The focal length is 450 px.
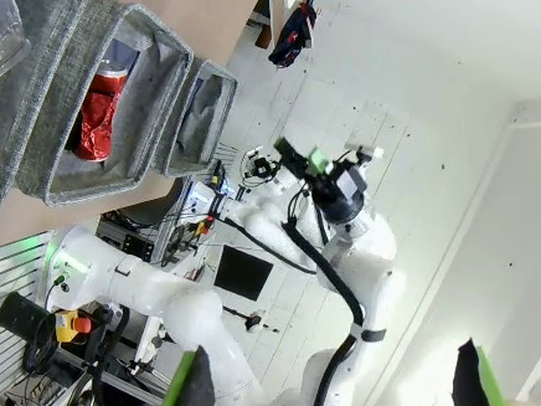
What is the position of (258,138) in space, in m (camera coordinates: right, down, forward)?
(-0.105, -0.556, 3.854)

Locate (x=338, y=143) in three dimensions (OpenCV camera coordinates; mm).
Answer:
(574, -515, 3814)

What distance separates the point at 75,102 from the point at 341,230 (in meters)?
0.565

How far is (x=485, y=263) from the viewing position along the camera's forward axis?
3.066 m

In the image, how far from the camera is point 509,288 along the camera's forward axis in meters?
2.604

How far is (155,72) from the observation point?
0.651 m

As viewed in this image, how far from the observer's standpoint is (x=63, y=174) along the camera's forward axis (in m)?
0.558

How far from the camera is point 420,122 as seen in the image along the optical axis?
3739 millimetres

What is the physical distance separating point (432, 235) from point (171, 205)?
9.003 feet

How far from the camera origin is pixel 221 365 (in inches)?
35.20

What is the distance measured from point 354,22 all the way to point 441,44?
31.69 inches

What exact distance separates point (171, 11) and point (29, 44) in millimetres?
400

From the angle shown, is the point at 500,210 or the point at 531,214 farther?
the point at 500,210

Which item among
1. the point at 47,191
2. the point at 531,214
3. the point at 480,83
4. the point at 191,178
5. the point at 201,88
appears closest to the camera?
the point at 47,191

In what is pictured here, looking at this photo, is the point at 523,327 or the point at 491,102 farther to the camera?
the point at 491,102

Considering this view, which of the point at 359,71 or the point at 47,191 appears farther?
the point at 359,71

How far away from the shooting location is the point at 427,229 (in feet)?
12.420

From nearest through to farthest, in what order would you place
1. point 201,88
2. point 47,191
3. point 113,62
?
point 47,191 < point 113,62 < point 201,88

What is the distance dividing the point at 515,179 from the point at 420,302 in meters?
1.395

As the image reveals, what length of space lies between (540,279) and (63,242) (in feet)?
8.246

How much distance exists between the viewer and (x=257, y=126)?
12.627ft

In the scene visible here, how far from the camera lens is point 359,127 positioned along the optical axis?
3.791 metres

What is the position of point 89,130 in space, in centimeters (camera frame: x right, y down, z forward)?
(-22.6, -9.2, 53.0)
